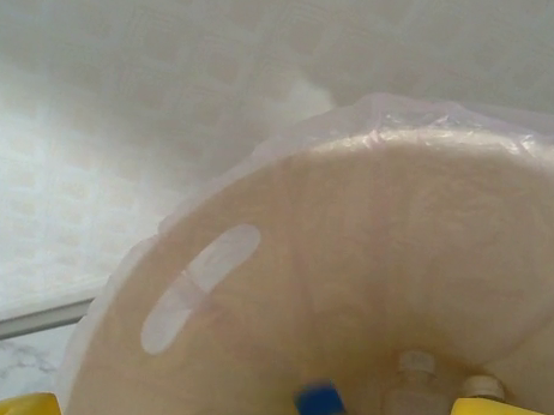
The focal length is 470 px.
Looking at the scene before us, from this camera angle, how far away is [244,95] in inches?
15.09

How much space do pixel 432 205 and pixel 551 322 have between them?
99 mm

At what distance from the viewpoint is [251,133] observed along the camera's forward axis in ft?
1.366

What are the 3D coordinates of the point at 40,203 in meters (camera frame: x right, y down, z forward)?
(-0.240, -0.004, 0.466)

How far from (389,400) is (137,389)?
254 millimetres

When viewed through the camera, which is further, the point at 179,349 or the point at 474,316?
the point at 474,316

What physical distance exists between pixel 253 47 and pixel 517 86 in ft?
0.728

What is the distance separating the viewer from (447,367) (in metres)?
0.404

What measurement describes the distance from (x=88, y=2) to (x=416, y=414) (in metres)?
0.397

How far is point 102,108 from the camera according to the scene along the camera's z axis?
1.243ft

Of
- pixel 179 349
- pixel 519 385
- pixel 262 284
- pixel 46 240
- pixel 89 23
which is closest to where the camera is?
pixel 179 349

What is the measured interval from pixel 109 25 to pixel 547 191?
28.3 cm

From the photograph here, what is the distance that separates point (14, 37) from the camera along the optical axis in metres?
0.323

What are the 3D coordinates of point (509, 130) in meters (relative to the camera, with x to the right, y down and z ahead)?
(0.096, -0.032, 0.202)

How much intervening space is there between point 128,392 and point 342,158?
6.18 inches

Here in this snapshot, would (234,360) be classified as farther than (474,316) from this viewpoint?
No

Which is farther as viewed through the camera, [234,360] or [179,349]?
[234,360]

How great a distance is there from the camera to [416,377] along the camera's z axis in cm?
40.6

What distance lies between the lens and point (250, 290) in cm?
28.6

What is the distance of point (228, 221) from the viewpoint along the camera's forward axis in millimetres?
246

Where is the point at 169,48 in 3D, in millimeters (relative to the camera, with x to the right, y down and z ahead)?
(-77, -114, 342)

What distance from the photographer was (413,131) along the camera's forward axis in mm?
220

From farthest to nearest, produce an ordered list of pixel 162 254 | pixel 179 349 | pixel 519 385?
1. pixel 519 385
2. pixel 179 349
3. pixel 162 254
